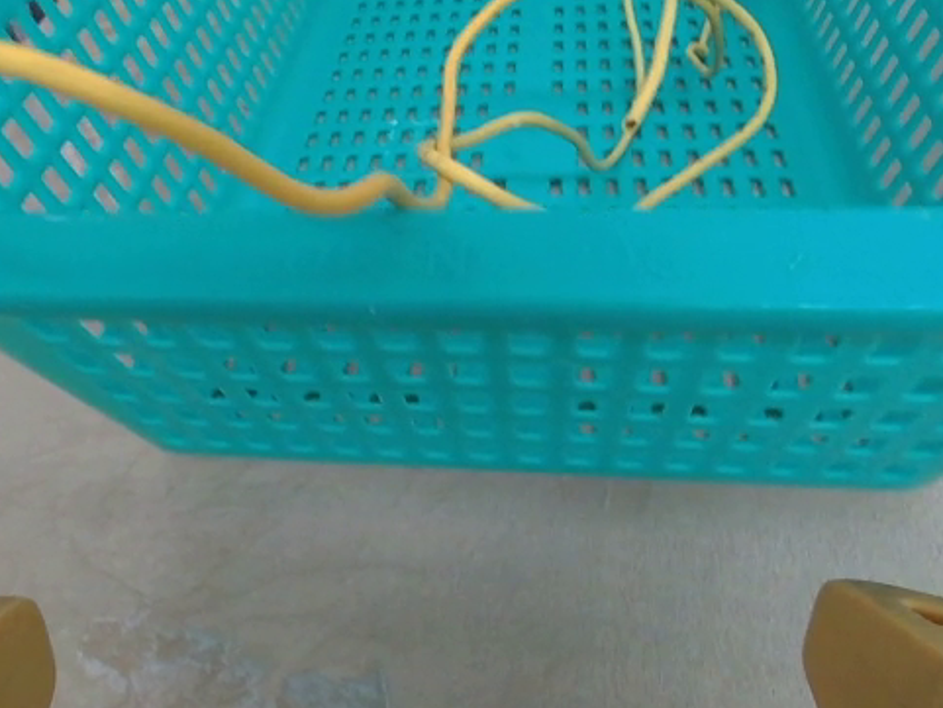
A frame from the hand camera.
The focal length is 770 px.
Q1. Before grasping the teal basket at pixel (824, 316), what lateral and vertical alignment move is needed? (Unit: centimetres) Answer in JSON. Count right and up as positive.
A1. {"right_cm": 4.2, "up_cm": 3.9}

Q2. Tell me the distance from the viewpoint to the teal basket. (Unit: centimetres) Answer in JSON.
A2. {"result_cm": 7.9}

